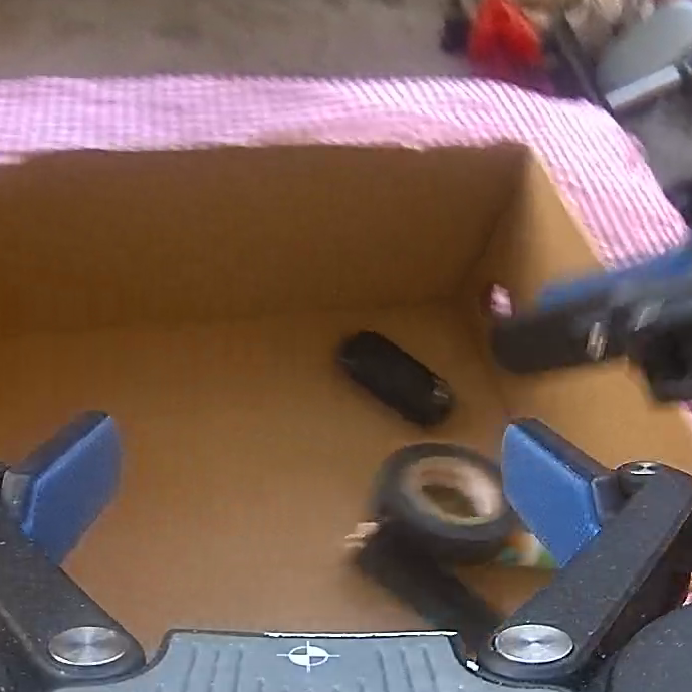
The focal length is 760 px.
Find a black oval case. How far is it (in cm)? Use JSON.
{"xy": [396, 378], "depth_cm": 34.4}
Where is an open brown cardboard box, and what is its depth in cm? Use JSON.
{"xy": [200, 232], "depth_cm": 32.6}
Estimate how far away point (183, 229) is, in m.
0.323
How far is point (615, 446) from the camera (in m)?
0.280
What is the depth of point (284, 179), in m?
0.315
